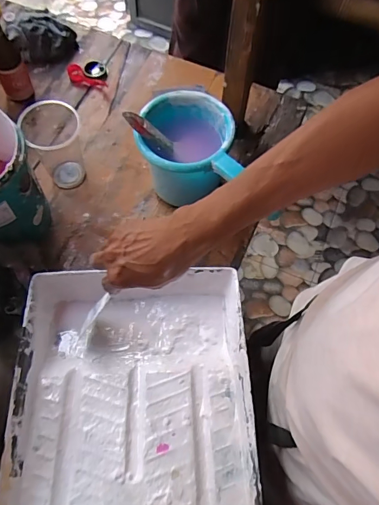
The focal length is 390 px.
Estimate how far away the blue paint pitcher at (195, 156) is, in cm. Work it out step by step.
Opposite edges: (168, 91), (208, 195)
Real size: about 17.7 cm
Size in the image = sqrt((208 - 168)^2 + (195 - 91)^2) = 111 px
Distance = focal length * real size / size in the image = 390 * 17.7 / 111 = 62.2 cm
